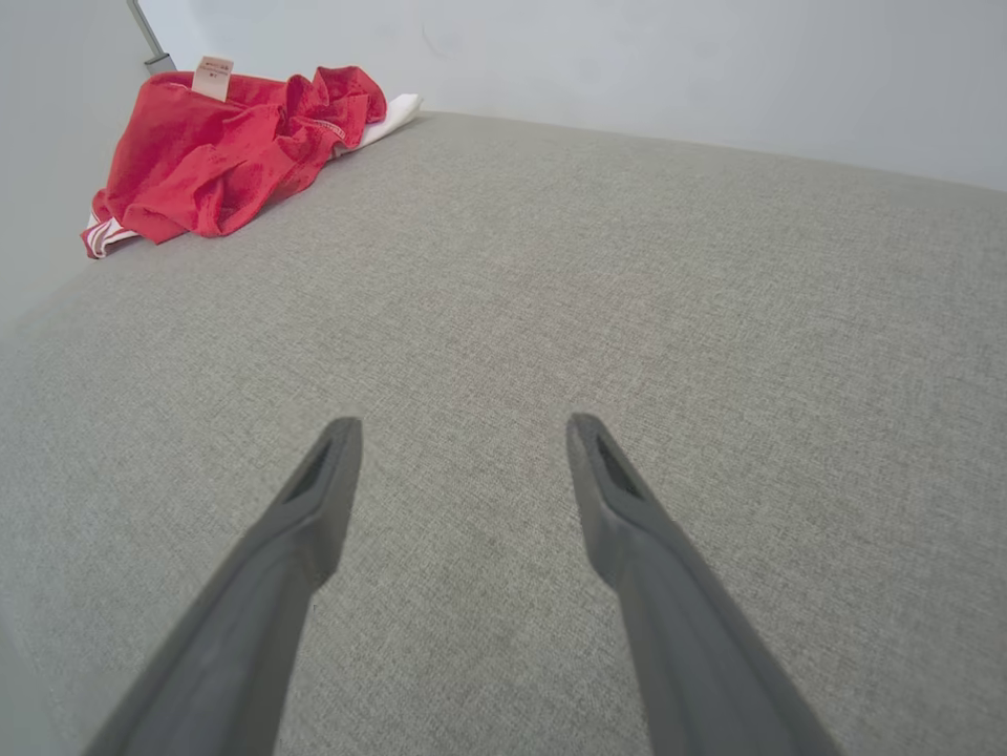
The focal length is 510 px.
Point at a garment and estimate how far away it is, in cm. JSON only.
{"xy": [213, 155], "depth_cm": 38.4}
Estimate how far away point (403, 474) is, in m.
0.202
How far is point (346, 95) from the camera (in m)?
0.441
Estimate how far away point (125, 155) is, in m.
0.392
